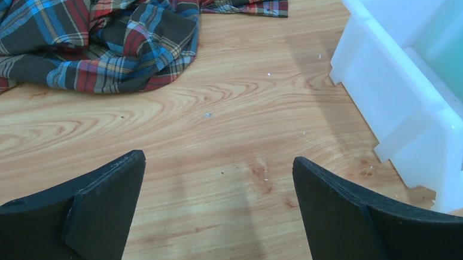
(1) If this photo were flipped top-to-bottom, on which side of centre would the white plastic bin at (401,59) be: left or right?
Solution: right
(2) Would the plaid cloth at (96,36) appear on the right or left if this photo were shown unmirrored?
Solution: left
